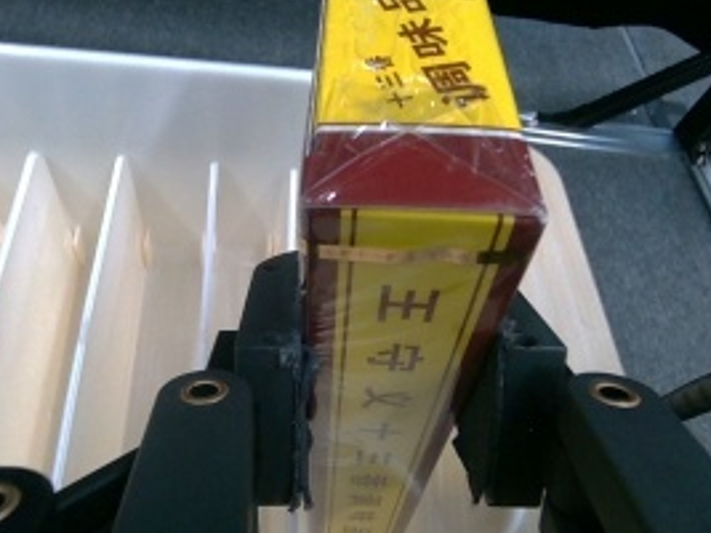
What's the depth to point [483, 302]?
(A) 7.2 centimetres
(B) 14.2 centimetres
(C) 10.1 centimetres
A
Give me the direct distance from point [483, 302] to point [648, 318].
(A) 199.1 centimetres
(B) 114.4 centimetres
B
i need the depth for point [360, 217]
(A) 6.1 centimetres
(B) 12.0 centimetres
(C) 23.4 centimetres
A
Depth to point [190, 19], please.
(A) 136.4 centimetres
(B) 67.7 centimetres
A
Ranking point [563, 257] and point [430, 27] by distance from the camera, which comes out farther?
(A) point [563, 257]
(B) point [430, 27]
A
